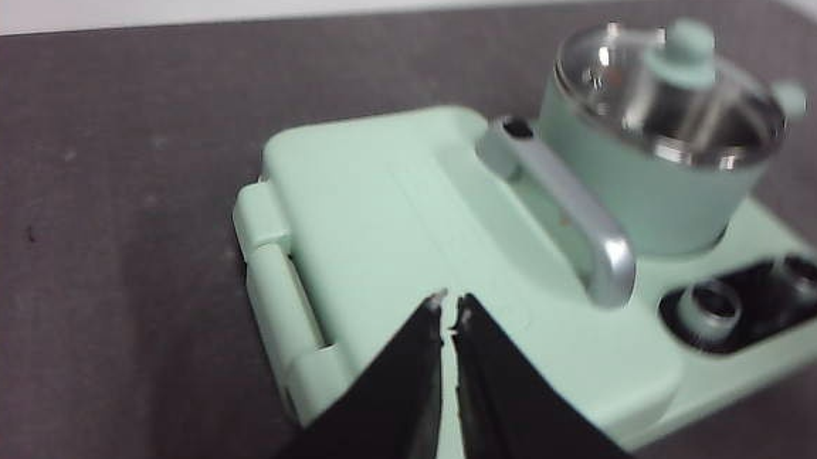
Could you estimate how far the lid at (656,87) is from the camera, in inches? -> about 17.1 inches
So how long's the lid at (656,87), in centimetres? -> about 16.0 centimetres
